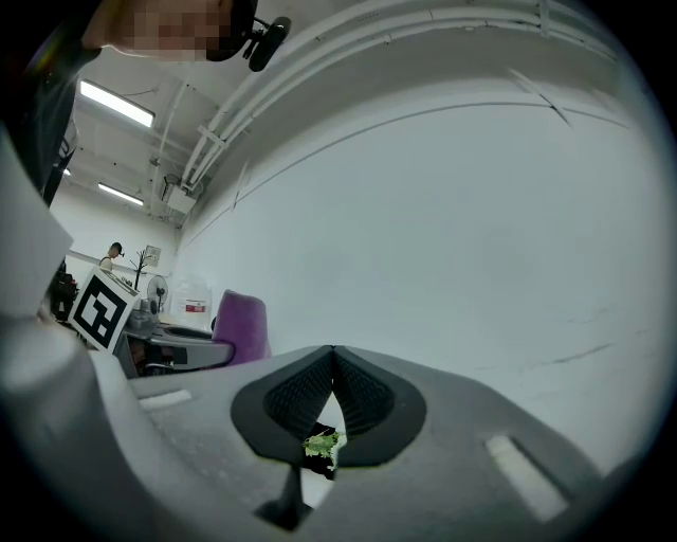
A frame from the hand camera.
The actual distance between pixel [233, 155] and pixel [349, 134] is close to 231 centimeters.
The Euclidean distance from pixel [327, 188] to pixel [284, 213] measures 29 centimeters.
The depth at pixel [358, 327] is 51 centimeters.
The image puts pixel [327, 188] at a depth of 71 centimeters.
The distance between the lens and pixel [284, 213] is 85 centimeters.
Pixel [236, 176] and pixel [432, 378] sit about 229 centimeters from each other.
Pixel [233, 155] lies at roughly 192 centimeters from the camera.
